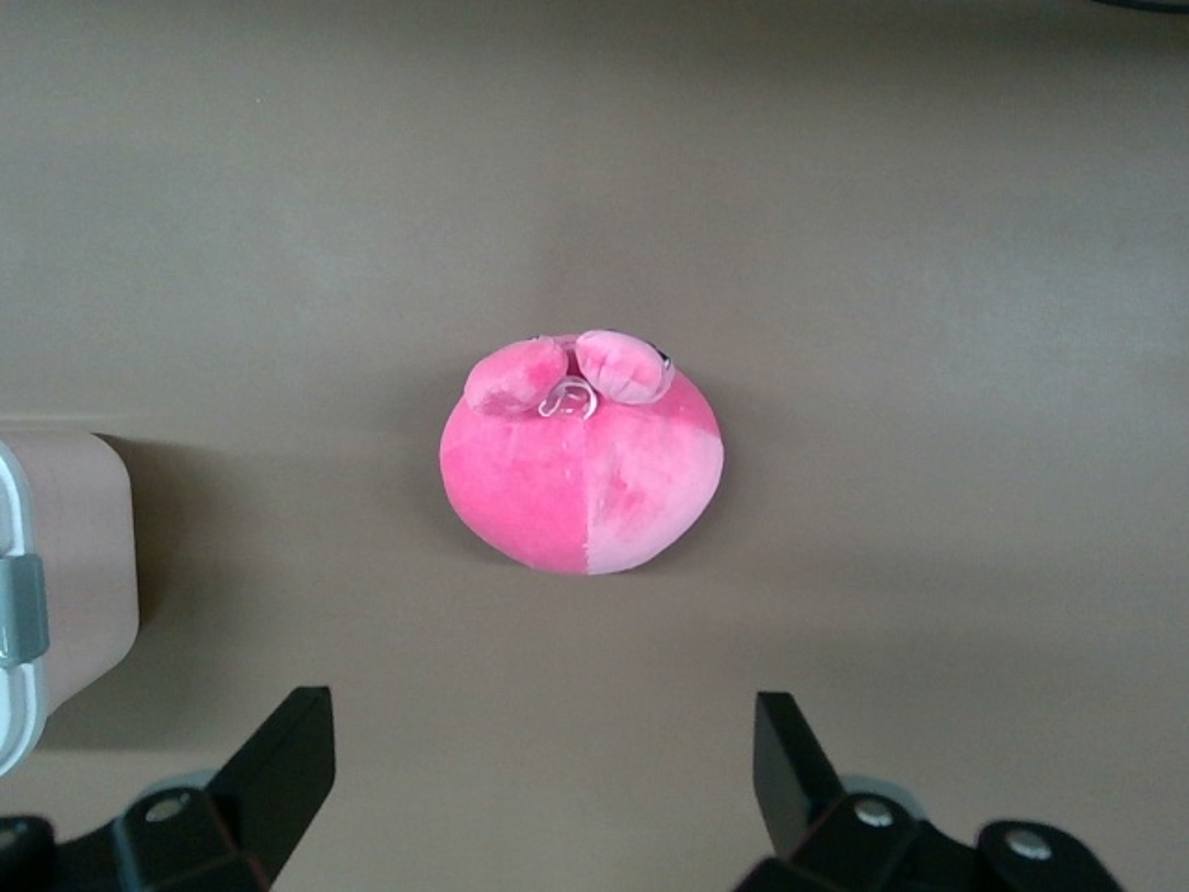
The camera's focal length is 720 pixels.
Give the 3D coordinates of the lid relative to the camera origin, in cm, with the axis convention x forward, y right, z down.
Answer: [42.5, -34.4, 8.1]
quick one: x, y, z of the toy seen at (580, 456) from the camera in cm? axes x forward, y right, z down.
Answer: [41.9, -1.1, 0.4]
